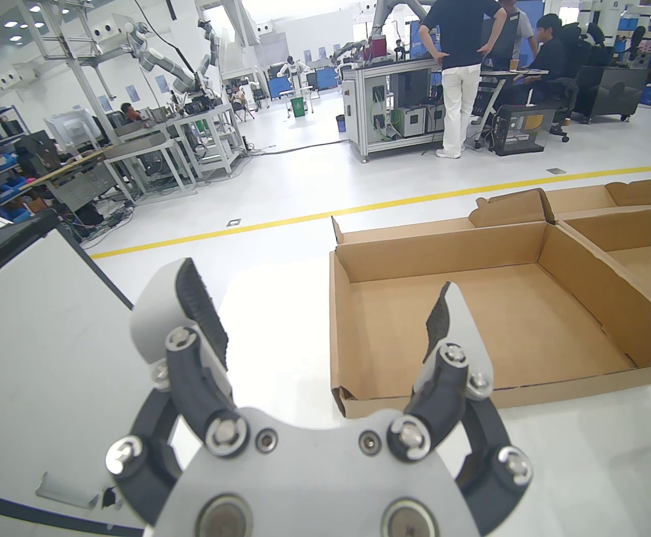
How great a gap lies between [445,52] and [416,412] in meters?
2.766

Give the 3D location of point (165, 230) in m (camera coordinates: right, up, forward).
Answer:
(-1.584, 0.426, 2.480)

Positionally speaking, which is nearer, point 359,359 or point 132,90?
point 359,359

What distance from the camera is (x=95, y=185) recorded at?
3.040 m

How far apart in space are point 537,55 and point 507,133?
0.890 metres

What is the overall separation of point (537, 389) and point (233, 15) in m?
7.425

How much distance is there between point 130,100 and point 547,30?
580.3 centimetres

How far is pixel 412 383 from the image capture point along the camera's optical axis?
258 millimetres

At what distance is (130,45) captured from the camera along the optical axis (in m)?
2.416

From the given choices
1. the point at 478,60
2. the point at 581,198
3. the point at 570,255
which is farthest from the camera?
the point at 478,60

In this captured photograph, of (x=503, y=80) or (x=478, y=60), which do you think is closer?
(x=478, y=60)

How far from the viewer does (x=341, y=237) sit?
0.400m

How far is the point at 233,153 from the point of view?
3.583 m

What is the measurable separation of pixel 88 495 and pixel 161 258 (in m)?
2.064

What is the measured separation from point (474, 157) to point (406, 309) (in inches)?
115.46

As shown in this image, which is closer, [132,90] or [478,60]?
[478,60]

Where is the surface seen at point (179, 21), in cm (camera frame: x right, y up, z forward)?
(-247.1, 447.9, 393.4)

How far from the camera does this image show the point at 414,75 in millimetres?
2686

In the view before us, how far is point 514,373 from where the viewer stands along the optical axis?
245 millimetres

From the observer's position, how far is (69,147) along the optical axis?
2801 mm

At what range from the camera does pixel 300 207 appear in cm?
231.7

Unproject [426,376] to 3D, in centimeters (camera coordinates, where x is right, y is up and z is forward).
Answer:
(3.7, -3.5, 8.1)

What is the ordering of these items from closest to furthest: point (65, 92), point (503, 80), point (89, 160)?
1. point (503, 80)
2. point (89, 160)
3. point (65, 92)
